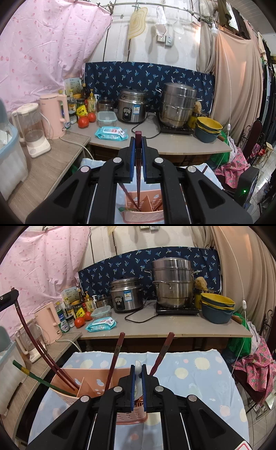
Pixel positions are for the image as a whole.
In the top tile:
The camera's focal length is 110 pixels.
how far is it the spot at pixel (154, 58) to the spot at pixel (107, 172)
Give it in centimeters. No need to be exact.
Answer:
Estimated: 119 cm.
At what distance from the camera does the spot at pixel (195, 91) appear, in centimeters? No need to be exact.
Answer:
Roughly 71 cm.
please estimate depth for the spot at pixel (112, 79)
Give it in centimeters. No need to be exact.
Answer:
It's 104 cm away.
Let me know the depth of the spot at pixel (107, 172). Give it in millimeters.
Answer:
I'd estimate 63 mm.
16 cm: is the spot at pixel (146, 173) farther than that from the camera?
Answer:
Nope.
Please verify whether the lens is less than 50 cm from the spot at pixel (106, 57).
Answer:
Nope.
